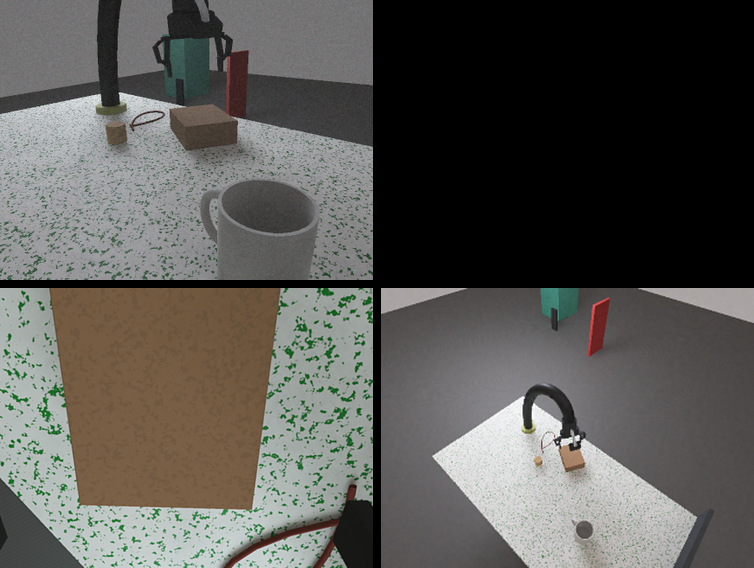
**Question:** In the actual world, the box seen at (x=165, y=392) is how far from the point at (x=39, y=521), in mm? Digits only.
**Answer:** 1116

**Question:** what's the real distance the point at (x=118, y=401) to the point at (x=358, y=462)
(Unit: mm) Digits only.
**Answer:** 185

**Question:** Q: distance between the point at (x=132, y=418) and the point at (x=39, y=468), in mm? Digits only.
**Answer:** 117

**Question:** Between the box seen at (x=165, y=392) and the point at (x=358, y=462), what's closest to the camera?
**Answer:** box seen at (x=165, y=392)

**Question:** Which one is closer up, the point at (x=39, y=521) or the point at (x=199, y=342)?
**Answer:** point at (x=199, y=342)

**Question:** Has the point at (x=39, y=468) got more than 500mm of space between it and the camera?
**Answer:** no

